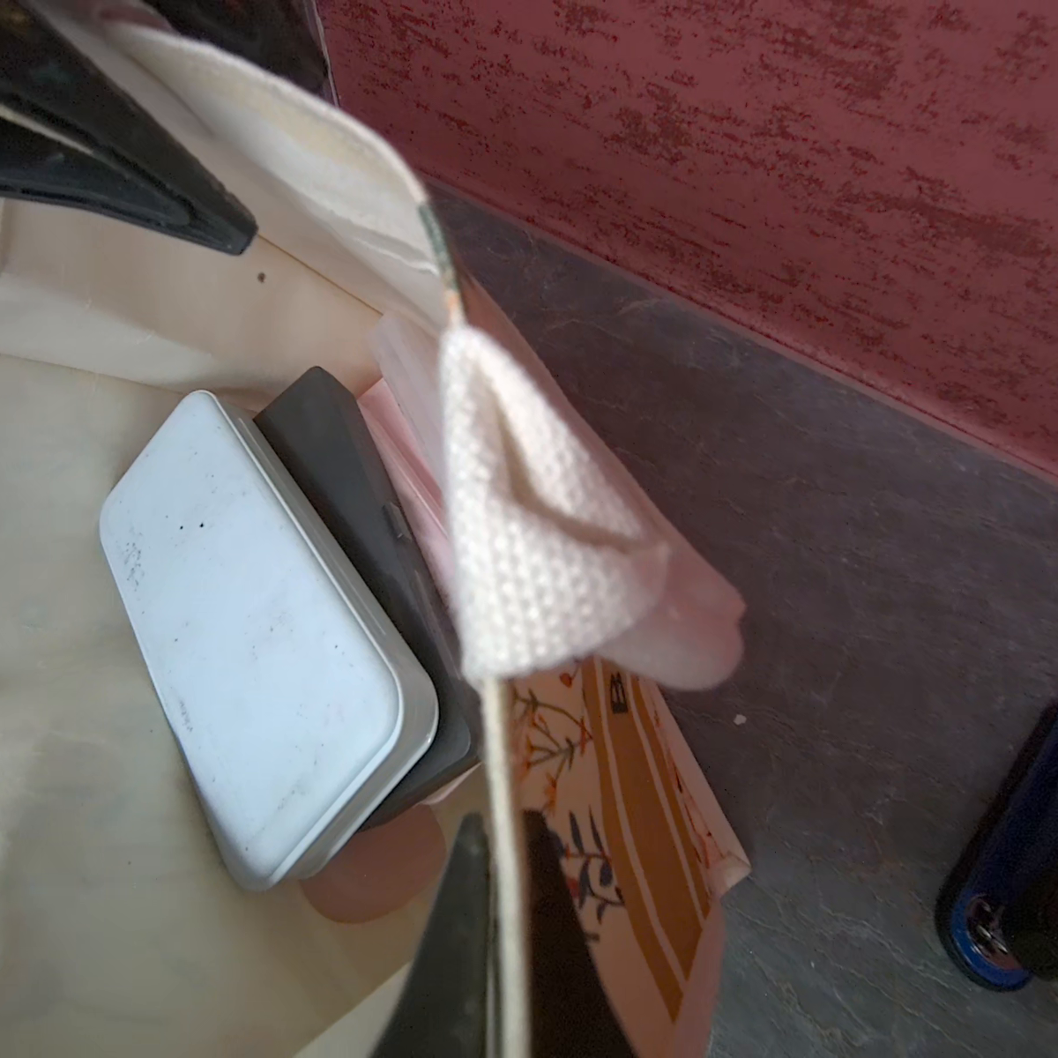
What's the straight distance from the blue stapler at (1053, 851) over to the pencil case at (247, 624) in cm? Just the number.
37.1
From where this photo was taken, how far away is the dark grey case at (349, 475) in cm? Just the number.
26.8
Give an estimate of the overall length of the pencil case at (247, 624). Give it in cm. Just the number.
19.5
Can you tell how far the pencil case at (247, 624) is from the camera in cm? Just the number.
23.3
